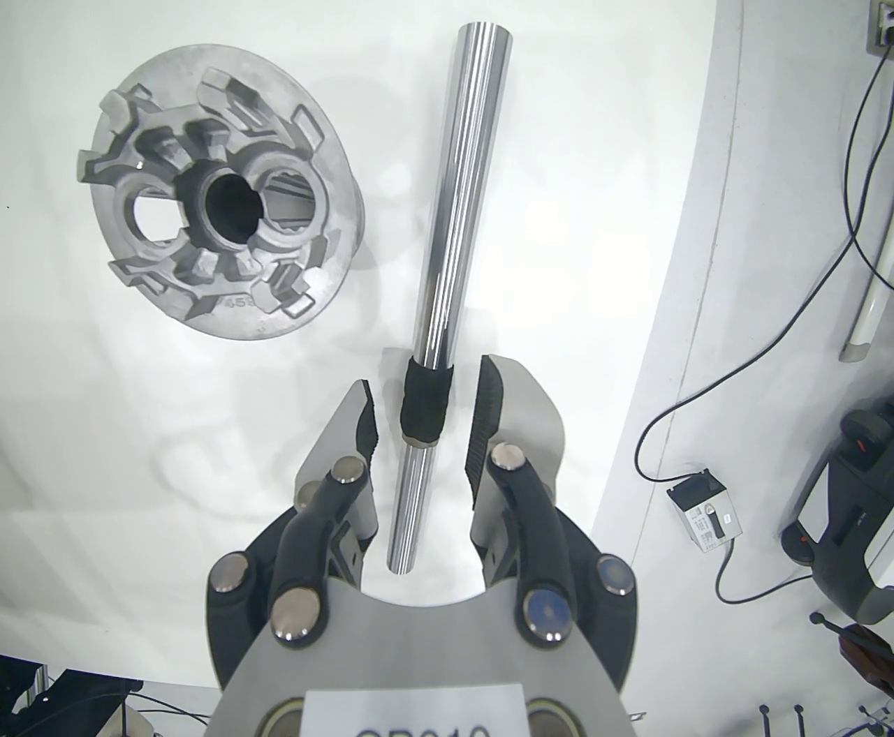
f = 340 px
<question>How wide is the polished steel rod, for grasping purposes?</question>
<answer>1.6 cm</answer>
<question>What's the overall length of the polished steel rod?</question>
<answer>22.1 cm</answer>
